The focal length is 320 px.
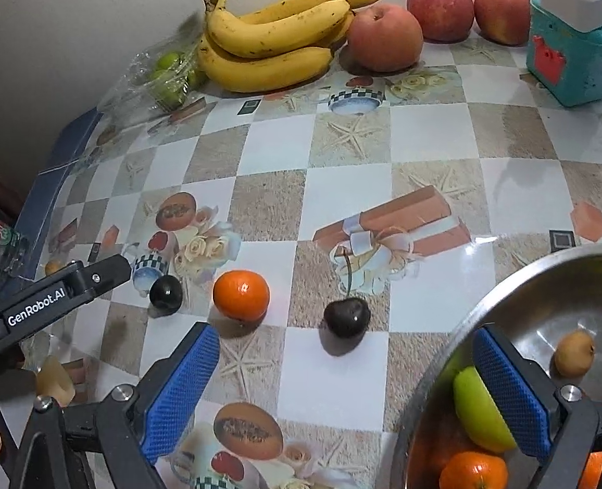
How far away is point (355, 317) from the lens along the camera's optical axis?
6.91 inches

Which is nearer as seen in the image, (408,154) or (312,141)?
(408,154)

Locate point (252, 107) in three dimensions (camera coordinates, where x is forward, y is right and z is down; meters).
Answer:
(0.313, -0.055, -0.144)

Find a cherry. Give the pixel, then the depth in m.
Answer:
(346, 317), 0.176 m

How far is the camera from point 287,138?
0.894 feet

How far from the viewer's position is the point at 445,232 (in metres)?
0.192

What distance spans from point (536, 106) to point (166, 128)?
0.407 metres

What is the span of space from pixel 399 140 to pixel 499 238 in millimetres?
109

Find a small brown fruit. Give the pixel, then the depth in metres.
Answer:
[574,351], 0.116 metres

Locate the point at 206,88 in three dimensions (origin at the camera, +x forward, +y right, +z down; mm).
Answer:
(374, -130, -202)

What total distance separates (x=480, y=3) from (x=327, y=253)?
304 millimetres

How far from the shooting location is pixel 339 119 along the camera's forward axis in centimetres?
26.1

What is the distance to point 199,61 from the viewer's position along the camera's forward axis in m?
0.327

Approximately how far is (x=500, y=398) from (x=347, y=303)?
0.365 ft

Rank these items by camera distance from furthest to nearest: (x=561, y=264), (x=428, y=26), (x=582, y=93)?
(x=428, y=26)
(x=582, y=93)
(x=561, y=264)

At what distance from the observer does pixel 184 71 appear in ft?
1.095

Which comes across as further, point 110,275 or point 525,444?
point 110,275

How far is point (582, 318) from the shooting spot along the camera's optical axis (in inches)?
5.29

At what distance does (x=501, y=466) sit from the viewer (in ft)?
0.356
